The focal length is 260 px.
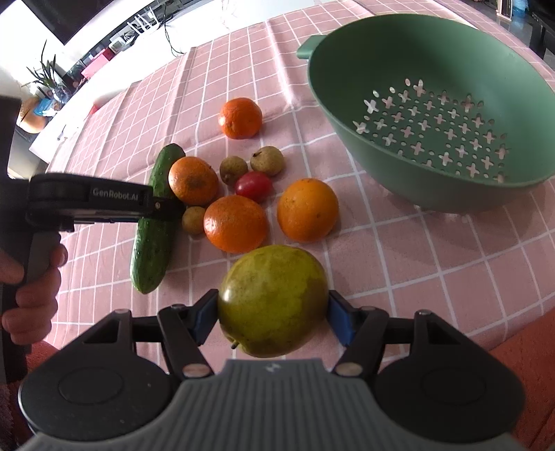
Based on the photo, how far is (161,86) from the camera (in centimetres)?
39.8

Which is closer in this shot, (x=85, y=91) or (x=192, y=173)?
(x=192, y=173)

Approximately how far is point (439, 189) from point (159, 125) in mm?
363

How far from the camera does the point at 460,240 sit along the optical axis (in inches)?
5.93

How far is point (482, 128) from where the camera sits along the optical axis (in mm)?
170

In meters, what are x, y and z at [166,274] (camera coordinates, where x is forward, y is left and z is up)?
(0.224, 0.099, -0.037)

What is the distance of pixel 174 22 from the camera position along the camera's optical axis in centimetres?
108.1

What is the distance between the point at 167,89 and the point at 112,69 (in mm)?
1517

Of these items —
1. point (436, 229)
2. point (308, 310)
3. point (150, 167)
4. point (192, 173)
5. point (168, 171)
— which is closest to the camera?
point (308, 310)

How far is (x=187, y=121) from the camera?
304 millimetres

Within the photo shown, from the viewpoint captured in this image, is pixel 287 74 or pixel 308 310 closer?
pixel 308 310

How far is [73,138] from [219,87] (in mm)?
512

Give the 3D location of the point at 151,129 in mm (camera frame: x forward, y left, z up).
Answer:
(337, 185, 157)

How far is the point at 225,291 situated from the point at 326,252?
0.088m

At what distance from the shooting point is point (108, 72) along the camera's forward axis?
125.3 centimetres

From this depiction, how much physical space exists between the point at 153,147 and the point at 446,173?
330 millimetres

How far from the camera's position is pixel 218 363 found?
6.91 inches

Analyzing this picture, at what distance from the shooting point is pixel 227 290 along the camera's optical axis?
0.390 ft

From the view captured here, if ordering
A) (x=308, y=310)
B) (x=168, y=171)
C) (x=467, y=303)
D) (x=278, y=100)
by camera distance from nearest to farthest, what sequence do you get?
1. (x=308, y=310)
2. (x=467, y=303)
3. (x=168, y=171)
4. (x=278, y=100)

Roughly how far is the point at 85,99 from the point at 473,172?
7.246 feet

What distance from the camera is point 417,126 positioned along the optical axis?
0.195m

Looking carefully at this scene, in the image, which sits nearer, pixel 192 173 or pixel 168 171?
pixel 192 173

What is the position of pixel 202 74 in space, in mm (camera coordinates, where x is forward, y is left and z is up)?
(357, 117, 262)
